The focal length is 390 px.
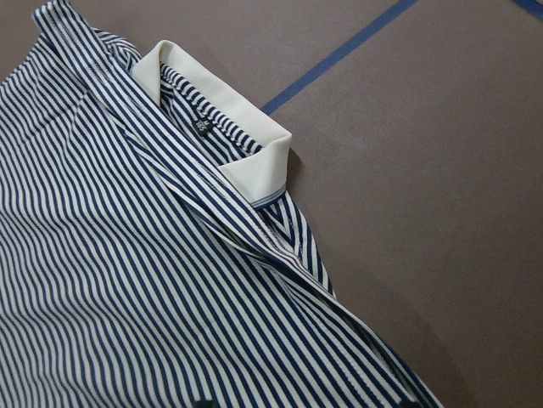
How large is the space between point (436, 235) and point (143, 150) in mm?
227

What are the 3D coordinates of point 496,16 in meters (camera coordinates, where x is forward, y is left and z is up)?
(0.268, -0.154, 0.128)

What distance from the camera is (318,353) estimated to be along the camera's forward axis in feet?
0.750

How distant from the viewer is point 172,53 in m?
0.340

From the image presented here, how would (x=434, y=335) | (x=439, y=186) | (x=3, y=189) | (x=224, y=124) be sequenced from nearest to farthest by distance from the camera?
(x=434, y=335)
(x=439, y=186)
(x=224, y=124)
(x=3, y=189)

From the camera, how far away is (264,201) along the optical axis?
0.873 feet

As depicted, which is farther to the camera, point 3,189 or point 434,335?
point 3,189

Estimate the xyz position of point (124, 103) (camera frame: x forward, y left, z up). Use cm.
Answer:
(33.7, 12.7, 8.5)

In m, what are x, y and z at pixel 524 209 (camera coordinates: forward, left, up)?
(0.225, -0.145, -0.004)

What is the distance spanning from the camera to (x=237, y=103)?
0.310 m

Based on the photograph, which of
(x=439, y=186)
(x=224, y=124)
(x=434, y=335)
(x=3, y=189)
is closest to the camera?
(x=434, y=335)

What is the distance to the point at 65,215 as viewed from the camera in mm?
322

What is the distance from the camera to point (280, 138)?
0.274m

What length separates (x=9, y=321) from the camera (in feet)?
1.013

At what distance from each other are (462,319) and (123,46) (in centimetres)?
35.8

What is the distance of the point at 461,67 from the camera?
0.264 meters

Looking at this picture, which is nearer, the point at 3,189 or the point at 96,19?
the point at 3,189

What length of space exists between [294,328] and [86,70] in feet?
0.963

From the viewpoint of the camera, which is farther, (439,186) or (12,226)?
(12,226)

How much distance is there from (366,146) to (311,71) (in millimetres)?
78

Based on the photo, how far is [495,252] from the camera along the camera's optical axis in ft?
0.731

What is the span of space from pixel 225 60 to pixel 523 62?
0.722 feet

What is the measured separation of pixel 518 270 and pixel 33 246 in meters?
0.355
